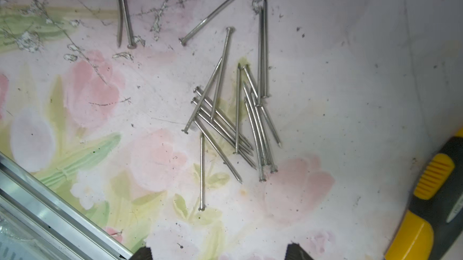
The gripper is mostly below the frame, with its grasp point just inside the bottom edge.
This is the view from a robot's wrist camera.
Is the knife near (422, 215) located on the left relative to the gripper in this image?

No.

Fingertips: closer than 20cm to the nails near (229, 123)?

Yes.

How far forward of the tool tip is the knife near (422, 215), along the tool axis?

About 4.6cm, forward only.

